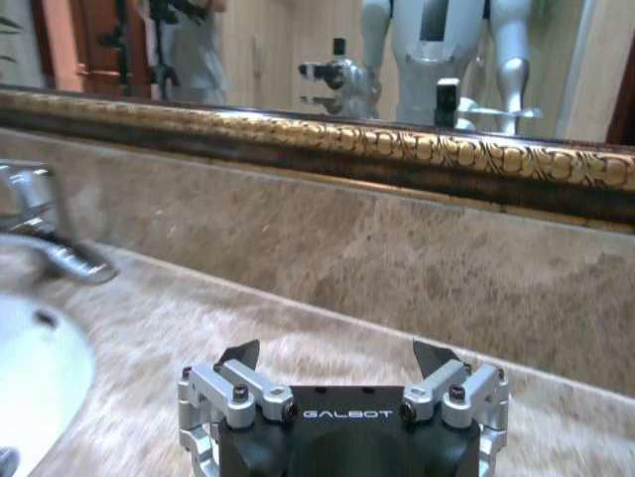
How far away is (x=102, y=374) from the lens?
1.040 ft

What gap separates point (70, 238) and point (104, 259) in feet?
0.15

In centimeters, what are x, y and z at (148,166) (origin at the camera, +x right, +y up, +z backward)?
(-24.8, 8.5, -46.4)

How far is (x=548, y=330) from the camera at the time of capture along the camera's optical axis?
13.11 inches

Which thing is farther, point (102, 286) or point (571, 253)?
point (102, 286)

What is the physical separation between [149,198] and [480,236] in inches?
17.60

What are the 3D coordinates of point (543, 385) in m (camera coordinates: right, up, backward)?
(0.231, -0.108, -0.330)

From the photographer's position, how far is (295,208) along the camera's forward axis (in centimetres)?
39.8

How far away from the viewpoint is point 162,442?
26.0 centimetres

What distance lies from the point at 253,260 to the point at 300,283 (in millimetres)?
70

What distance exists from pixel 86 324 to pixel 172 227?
145 millimetres

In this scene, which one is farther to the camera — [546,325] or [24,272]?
[24,272]

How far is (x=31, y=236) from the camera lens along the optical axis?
411mm

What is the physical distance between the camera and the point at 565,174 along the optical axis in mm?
287

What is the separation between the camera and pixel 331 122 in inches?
13.87

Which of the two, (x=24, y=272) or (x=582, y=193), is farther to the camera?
(x=24, y=272)

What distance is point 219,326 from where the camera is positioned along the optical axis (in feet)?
1.26

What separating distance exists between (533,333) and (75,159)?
662mm

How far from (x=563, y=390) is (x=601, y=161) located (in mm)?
173

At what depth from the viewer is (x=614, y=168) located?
0.27 meters

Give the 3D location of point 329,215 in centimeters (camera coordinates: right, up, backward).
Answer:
(1.2, 2.7, -38.5)
